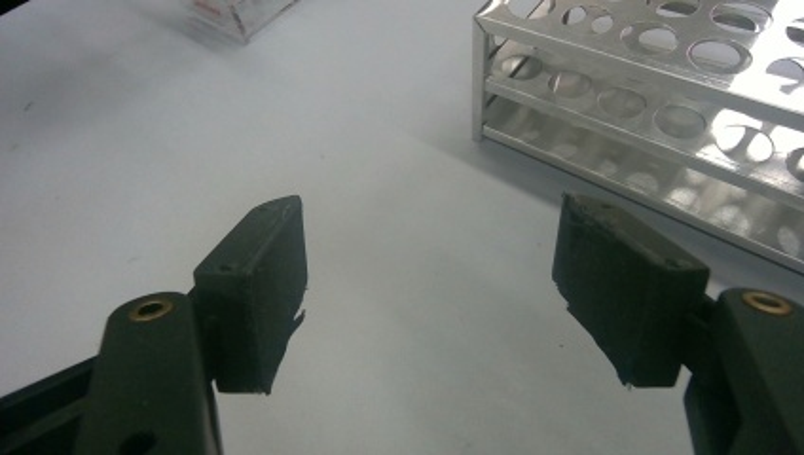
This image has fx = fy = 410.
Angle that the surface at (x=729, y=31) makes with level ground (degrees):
1 degree
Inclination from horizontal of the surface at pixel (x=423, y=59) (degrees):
0 degrees
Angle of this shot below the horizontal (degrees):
58 degrees
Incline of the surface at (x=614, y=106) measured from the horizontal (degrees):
71 degrees
